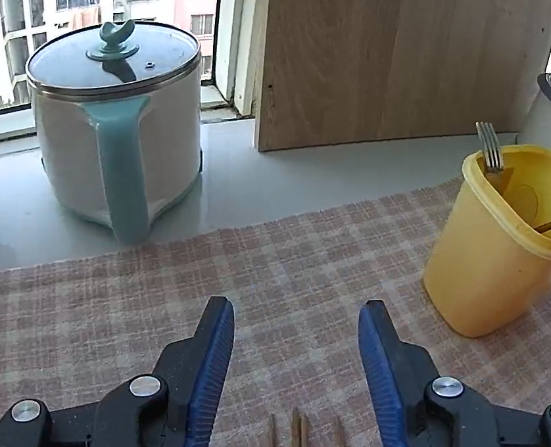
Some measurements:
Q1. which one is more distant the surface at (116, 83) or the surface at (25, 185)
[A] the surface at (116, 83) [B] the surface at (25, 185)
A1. B

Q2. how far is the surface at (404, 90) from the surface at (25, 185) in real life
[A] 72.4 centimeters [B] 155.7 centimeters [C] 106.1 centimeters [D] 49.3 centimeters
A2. D

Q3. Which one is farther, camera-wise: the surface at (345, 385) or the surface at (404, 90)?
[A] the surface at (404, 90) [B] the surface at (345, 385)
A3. A

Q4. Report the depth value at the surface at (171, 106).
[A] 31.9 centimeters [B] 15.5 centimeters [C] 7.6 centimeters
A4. A

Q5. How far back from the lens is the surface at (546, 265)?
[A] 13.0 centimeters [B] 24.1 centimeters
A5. B

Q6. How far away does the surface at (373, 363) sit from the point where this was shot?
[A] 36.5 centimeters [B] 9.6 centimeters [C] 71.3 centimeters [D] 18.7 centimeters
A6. B

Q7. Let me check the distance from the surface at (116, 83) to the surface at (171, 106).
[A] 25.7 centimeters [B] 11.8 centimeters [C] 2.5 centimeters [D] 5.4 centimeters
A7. D

